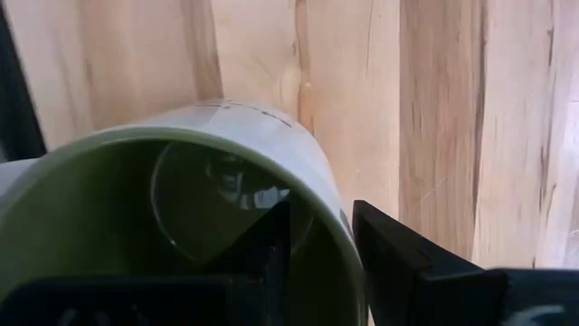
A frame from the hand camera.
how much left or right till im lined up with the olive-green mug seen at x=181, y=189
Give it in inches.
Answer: That's 2.7 inches left.
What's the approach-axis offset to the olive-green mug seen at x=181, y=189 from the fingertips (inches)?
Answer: 1.5 inches or so.
